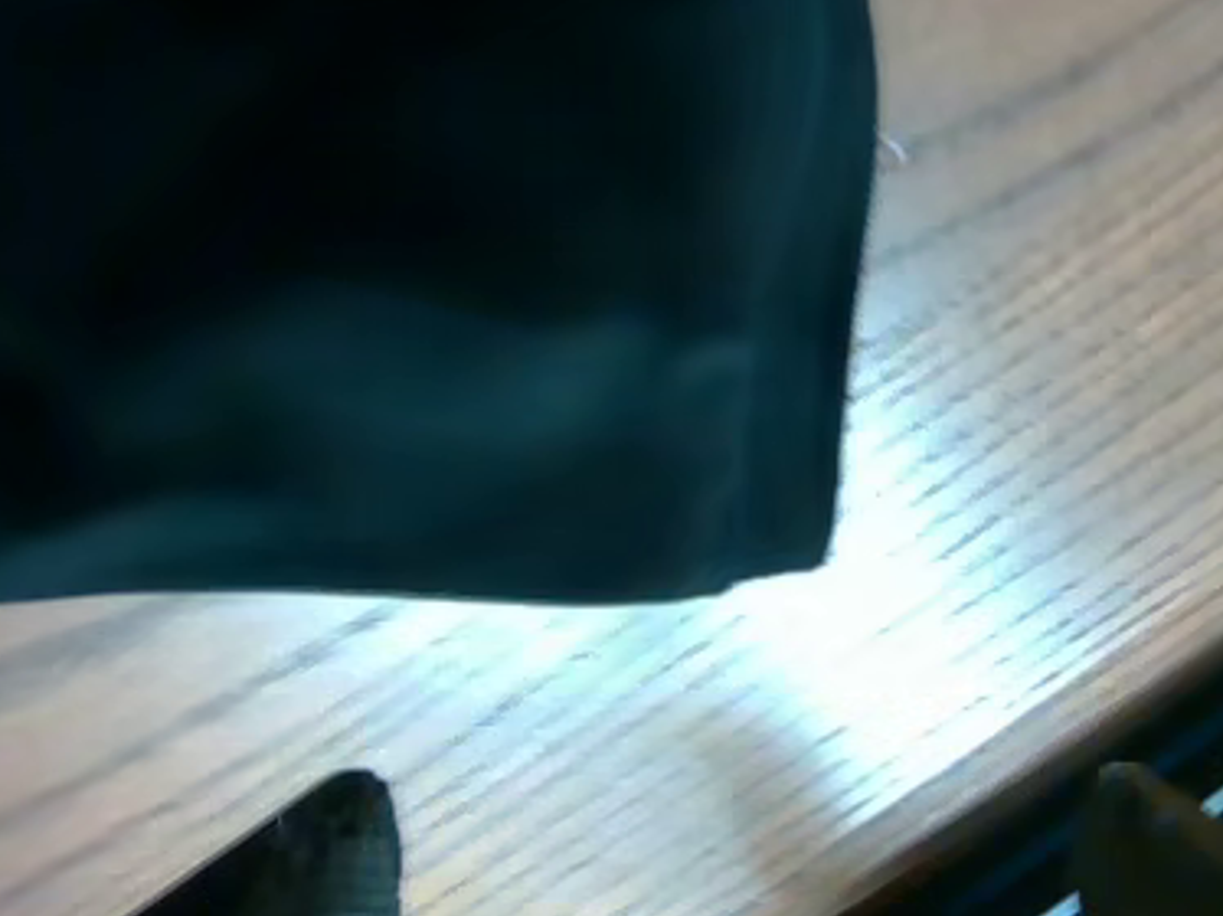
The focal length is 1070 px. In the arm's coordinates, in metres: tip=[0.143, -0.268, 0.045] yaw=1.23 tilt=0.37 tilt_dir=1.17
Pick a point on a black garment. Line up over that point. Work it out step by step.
Black garment: pixel (279, 194)
Where the gripper would land: (587, 527)
Offset right in the image: about -0.029 m
Offset up in the image: about 0.047 m
Image right, in the arm's axes = (cos(yaw), sin(yaw)) = (cos(1.23), sin(1.23)) = (0.334, 0.942)
Image up, in the arm's axes = (-sin(yaw), cos(yaw)) = (-0.942, 0.334)
Move = offset right * image right + offset up * image up = -0.029 * (0.334, 0.942) + 0.047 * (-0.942, 0.334) = (-0.054, -0.012) m
Goal = tip + move = (0.143, -0.268) + (-0.054, -0.012) = (0.089, -0.280) m
Length of the move = sqrt((-0.054)^2 + (-0.012)^2) = 0.055 m
Already lined up (within 0.02 m)? 0.055 >= 0.02, so no
